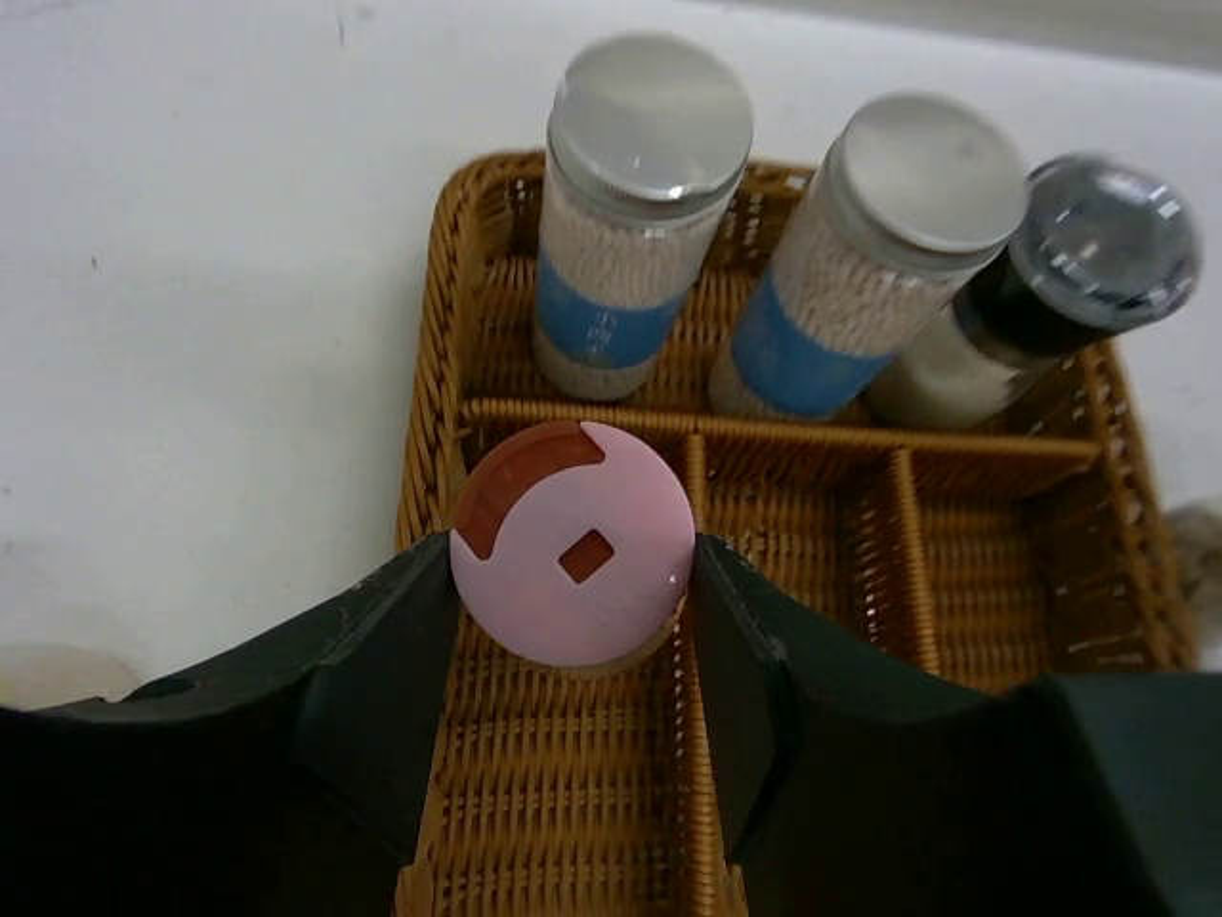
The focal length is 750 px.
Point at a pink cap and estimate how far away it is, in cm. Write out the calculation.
Location: (575, 530)
Edges: (451, 544), (694, 544)
Apparent span = 694 - 451 = 243 px
True span ≈ 4.5 cm
Distance = focal length * true span / apparent span = 750 * 4.5 / 243 = 13.9 cm
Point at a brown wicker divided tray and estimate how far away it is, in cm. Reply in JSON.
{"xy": [999, 554], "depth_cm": 33.6}
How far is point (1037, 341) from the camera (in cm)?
25.3
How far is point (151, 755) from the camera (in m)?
0.047
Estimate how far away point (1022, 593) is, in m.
0.331
